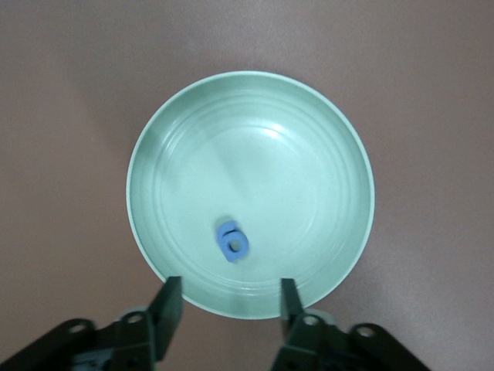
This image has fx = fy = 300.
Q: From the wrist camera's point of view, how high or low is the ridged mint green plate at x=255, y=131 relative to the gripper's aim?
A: Up: 4.0 inches.
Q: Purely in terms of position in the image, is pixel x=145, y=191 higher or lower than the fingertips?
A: Higher.
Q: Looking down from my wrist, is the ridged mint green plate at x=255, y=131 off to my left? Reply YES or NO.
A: NO.
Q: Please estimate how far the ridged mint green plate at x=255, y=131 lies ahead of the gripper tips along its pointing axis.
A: 3.8 inches.
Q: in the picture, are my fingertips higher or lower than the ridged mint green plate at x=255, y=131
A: Lower.
